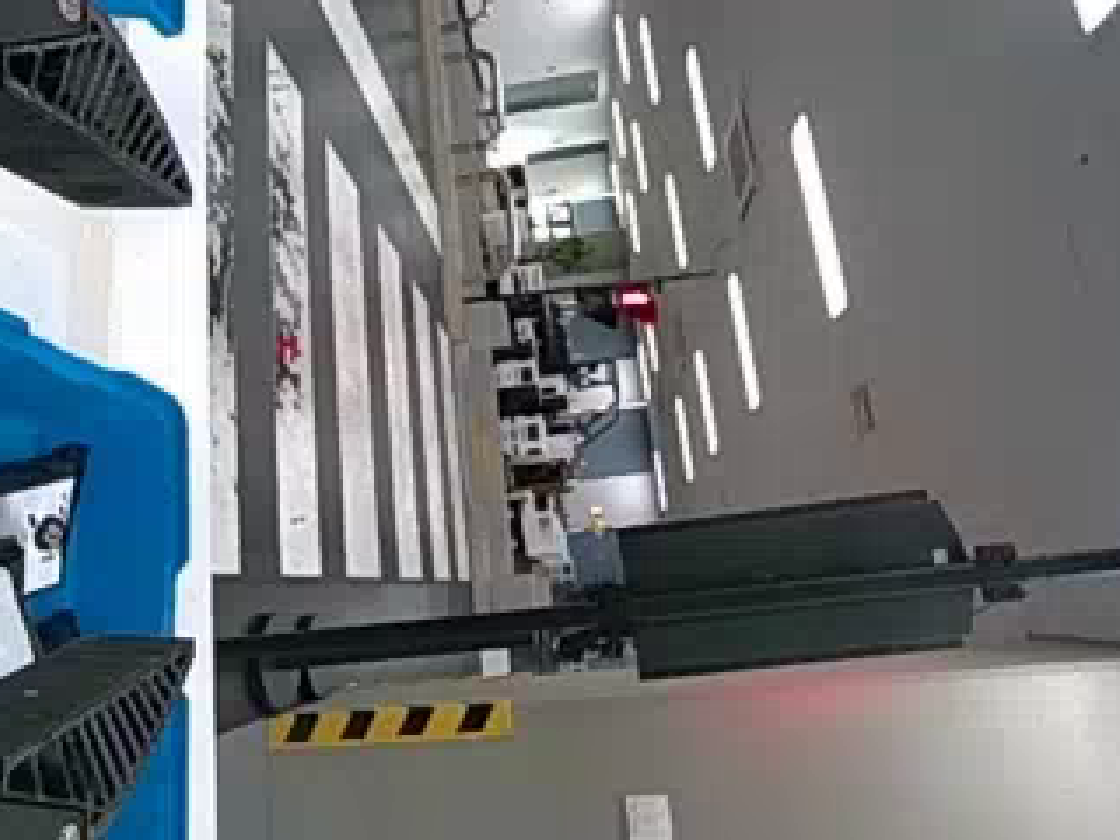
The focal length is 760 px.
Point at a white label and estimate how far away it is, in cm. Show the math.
Pixel: (29, 516)
Opposite edges: (28, 493), (53, 584)
Apparent size = sqrt((53 - 28)**2 + (584 - 493)**2) = 94 px
Physical size ~ 5.4 cm
Depth = focal length * physical size / apparent size = 760 * 5.4 / 94 = 43.7 cm
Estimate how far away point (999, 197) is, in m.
2.73
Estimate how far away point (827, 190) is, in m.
4.36
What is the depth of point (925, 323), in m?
3.41
